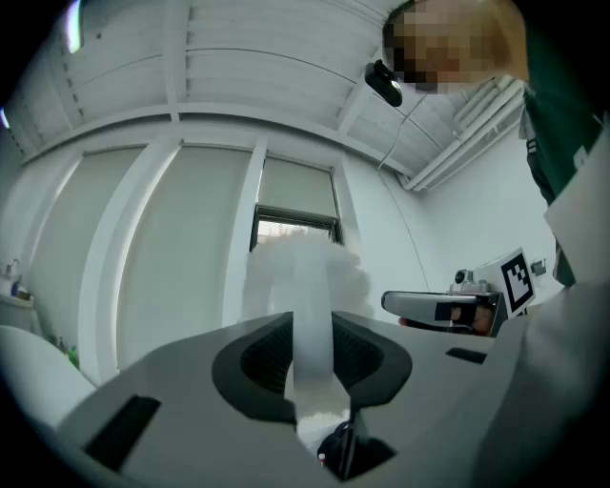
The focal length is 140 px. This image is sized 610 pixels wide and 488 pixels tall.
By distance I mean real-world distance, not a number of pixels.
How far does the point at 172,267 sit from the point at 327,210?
1.236m

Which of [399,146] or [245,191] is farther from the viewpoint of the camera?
[399,146]

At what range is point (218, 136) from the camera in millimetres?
1015

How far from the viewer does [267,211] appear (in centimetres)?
108.3

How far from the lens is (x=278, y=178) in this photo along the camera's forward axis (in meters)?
1.214

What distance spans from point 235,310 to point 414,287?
1.334m

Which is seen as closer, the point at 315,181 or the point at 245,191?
the point at 245,191

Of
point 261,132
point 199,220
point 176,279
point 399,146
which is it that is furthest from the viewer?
point 399,146

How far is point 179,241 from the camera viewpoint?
739 millimetres

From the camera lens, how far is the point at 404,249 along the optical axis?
3.853ft

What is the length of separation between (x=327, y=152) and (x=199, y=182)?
121.5 centimetres

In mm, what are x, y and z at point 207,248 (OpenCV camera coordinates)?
(-615, 31, 792)

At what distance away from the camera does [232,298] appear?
0.582 metres

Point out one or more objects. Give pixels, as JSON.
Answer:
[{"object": "bathtub", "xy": [29, 367]}]

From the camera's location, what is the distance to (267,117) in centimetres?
101.8

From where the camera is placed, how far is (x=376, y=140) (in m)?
1.414

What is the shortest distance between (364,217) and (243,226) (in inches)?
35.45

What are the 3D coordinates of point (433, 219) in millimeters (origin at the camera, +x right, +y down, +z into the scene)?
(1889, -353, 1720)
